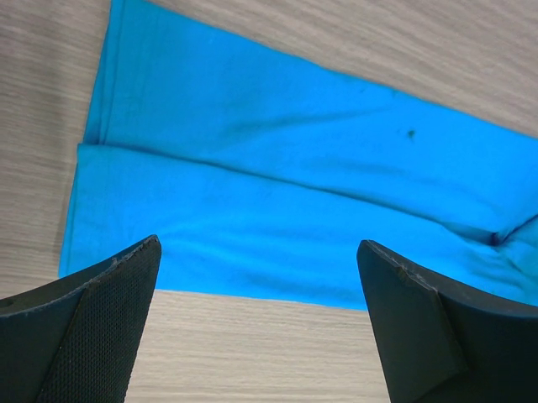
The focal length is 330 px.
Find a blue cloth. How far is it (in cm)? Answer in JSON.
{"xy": [262, 159], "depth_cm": 27.1}
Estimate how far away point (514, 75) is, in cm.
31.3
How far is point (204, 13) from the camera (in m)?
0.23
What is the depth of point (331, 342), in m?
0.35
